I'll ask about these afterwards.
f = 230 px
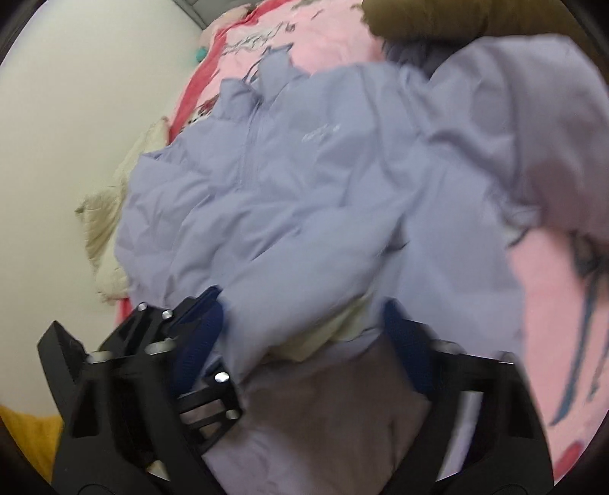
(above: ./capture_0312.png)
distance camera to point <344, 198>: 19 cm
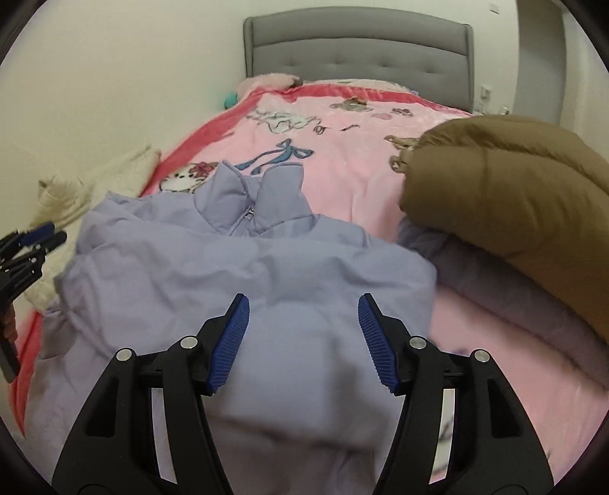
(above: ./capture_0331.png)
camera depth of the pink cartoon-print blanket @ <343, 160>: 48 cm
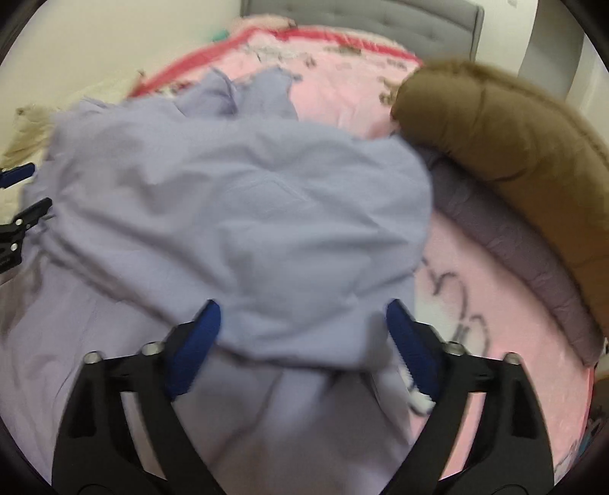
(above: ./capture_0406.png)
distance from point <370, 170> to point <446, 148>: 13 cm
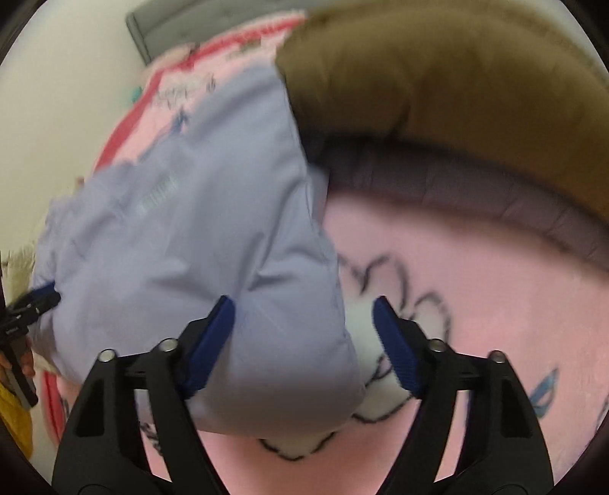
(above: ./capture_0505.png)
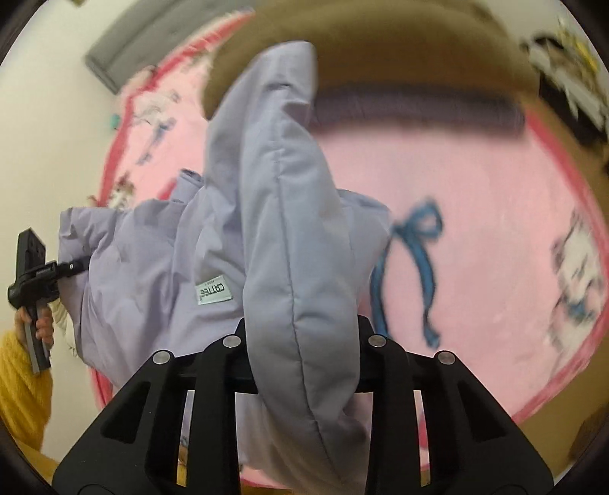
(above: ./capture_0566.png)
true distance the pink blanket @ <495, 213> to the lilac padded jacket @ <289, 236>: 27 cm
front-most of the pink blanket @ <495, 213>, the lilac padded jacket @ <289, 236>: the lilac padded jacket
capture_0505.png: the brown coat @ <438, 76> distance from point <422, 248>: 13 cm
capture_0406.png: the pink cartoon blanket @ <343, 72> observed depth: 49 cm
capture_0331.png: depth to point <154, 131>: 76 cm
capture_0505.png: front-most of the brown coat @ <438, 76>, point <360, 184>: the brown coat @ <438, 76>
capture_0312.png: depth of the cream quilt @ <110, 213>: 54 cm
